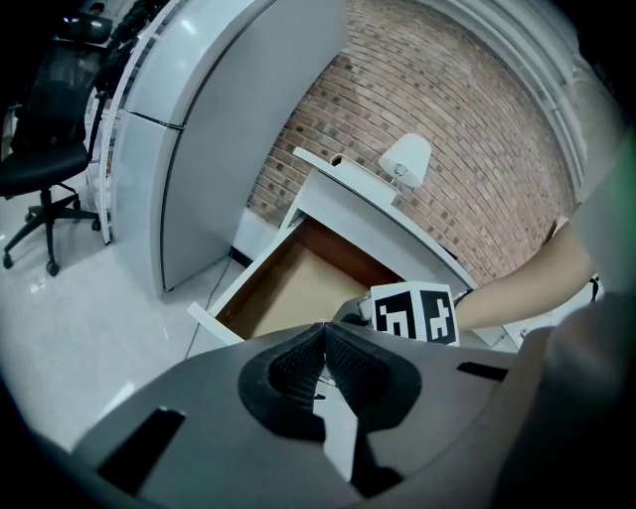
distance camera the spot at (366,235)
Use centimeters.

I'd say 27.0 cm.

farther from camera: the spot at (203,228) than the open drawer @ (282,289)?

yes

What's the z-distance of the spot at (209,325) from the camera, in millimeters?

The camera is 111 mm from the spot at (209,325).

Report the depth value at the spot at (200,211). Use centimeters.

Depth: 49.7 cm.

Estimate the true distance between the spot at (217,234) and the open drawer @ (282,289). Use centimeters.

That's roughly 62.3 cm.

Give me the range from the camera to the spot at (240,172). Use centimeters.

Close to 59.0 cm.

